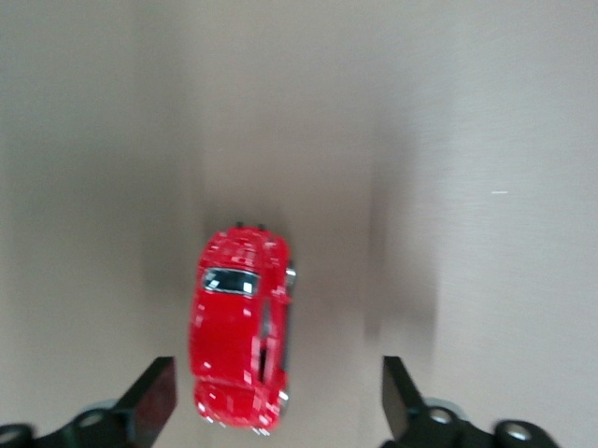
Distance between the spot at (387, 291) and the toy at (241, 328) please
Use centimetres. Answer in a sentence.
The actual distance between the spot at (387, 291) and the toy at (241, 328) is close to 7.9 centimetres.
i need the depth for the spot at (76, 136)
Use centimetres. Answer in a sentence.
The camera sees the spot at (76, 136) at a depth of 19.8 centimetres.
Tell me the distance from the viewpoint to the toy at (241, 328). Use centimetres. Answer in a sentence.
The toy at (241, 328) has a depth from the camera of 15.4 centimetres.
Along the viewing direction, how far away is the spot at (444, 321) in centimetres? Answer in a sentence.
From the lens, the spot at (444, 321) is about 18.8 centimetres away.
